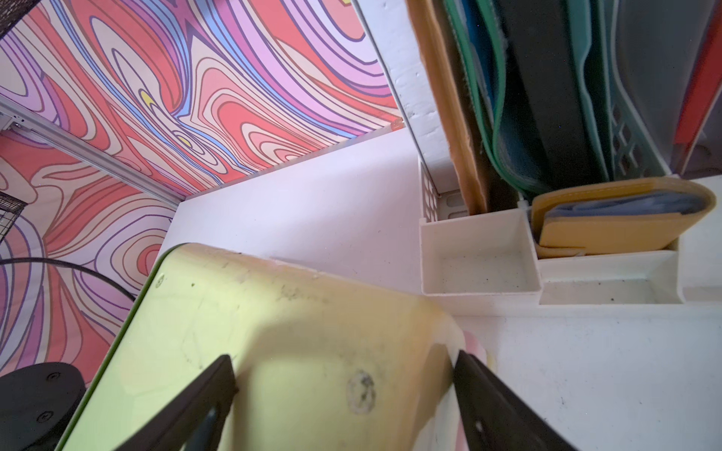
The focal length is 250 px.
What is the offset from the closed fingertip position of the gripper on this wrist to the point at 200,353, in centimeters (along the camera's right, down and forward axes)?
(-6.3, 0.0, 1.2)

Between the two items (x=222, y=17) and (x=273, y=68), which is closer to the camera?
(x=222, y=17)

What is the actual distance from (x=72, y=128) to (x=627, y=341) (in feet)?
3.423

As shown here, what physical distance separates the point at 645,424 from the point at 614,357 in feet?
0.133

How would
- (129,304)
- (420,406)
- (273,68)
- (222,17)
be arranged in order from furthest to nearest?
(129,304) > (273,68) > (222,17) > (420,406)

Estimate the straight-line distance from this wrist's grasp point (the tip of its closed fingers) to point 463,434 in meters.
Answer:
0.052

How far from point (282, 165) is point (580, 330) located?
54.4cm

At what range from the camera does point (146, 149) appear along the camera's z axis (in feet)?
2.126

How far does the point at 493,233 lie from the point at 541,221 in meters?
0.050

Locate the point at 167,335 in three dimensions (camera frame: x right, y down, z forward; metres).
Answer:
(-0.089, 0.050, 0.124)

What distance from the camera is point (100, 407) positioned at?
5.24 inches

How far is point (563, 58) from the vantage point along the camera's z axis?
0.385ft

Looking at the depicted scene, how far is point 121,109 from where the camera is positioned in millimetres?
546

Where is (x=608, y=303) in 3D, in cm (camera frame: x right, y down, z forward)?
(21.6, 6.0, 21.0)

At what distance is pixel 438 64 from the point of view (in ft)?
0.397

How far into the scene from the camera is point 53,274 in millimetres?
599

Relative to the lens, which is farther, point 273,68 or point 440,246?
point 273,68

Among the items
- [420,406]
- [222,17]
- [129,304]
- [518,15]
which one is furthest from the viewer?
[129,304]

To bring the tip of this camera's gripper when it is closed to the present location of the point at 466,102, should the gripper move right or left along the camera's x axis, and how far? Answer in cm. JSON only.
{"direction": "right", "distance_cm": 6.6}

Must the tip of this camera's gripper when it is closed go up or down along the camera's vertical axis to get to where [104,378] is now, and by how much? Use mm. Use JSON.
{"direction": "down", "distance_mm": 29}

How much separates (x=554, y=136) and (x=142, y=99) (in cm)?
67.9

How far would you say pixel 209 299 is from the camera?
0.117 metres

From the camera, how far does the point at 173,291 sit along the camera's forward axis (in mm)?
134

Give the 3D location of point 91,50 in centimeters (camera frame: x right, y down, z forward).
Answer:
(-44.6, -28.5, 43.9)

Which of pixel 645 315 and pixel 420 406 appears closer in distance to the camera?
pixel 420 406

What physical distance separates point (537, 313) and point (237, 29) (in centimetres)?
50.4

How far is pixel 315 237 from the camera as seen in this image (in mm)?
432
